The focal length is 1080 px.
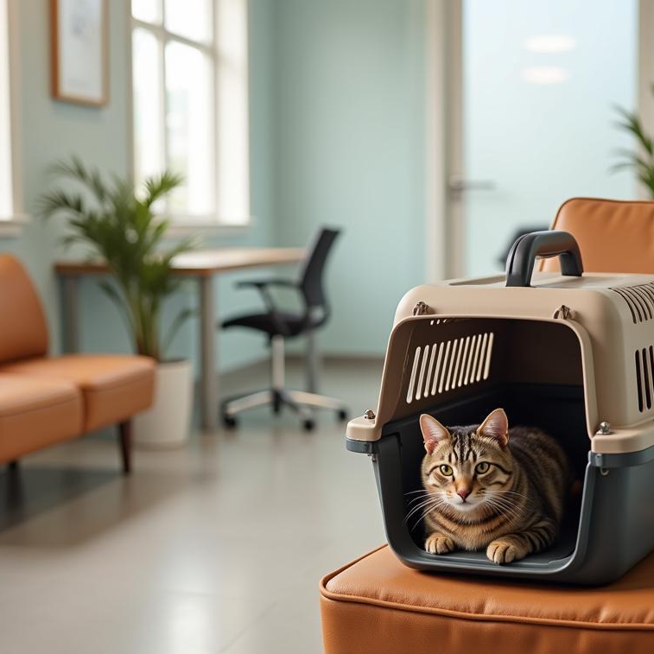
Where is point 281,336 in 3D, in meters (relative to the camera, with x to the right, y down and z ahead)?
(-0.22, 0.05, 5.12)

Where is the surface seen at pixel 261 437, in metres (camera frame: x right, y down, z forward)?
(-0.29, 0.50, 4.83)

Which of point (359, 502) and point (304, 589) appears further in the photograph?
point (359, 502)

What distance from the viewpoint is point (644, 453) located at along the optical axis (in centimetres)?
128

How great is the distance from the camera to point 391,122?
7.12 meters

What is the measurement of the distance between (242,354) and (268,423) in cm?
185

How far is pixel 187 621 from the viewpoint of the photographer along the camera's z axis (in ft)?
8.46

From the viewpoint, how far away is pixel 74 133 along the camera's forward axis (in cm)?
491

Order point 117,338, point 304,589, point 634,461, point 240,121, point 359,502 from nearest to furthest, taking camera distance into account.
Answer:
point 634,461 → point 304,589 → point 359,502 → point 117,338 → point 240,121

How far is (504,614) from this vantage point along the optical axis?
1286 mm

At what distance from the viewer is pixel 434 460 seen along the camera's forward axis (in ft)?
4.67

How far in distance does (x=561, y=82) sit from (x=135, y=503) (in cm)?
426

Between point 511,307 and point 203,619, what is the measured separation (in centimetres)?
155

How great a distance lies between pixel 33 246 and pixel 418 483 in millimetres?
3418

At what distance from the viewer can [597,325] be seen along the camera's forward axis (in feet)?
4.22

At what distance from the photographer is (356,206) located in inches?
286

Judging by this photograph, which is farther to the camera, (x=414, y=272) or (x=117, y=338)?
(x=414, y=272)

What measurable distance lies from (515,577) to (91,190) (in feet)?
13.2

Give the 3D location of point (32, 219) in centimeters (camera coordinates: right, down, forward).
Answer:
(-125, -45, 456)

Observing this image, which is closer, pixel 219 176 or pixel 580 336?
pixel 580 336

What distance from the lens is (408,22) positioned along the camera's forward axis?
22.6 ft

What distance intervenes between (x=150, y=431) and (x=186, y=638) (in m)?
2.18

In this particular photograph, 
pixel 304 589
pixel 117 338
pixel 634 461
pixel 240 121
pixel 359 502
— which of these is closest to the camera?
pixel 634 461
